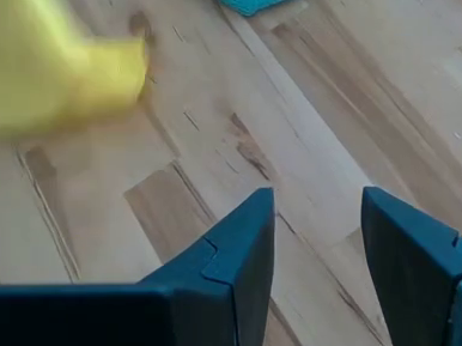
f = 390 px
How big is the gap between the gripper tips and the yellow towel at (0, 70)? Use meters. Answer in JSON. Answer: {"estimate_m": 0.232}
